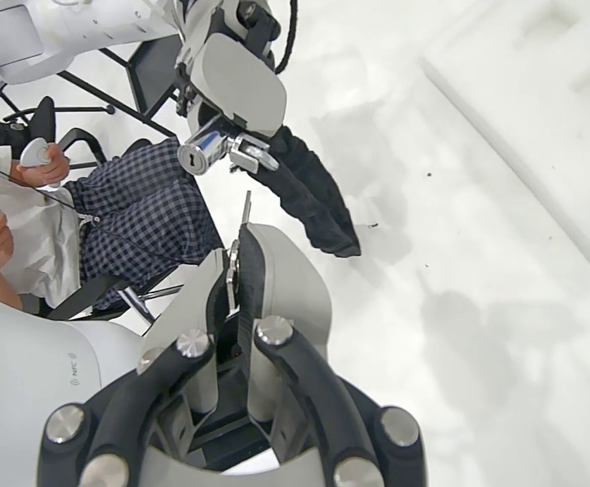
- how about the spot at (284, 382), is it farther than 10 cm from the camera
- nope
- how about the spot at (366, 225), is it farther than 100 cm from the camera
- nope
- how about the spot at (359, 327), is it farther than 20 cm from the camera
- yep
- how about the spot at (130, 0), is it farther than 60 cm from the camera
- nope
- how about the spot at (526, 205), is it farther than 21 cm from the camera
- yep
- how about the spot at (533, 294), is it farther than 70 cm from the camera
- nope
